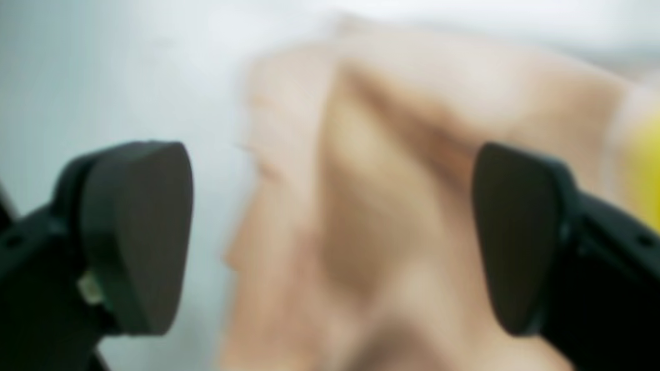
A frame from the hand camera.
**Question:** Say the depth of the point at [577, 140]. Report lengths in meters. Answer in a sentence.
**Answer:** I'd say 0.207 m.

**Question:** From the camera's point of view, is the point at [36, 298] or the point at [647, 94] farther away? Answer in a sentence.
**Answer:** The point at [647, 94] is the farther one.

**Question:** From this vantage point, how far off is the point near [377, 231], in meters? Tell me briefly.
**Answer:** Looks like 0.237 m.

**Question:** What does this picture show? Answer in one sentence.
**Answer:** A blurry close-up of crumpled, peach-beige material that looks like fabric, on a pale grey surface between two dark gripper fingers, with a patch of yellow at the right edge.

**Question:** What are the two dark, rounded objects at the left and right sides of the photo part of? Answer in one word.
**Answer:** Gripper

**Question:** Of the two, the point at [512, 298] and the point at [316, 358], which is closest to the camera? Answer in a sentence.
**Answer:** The closer one is the point at [512, 298].

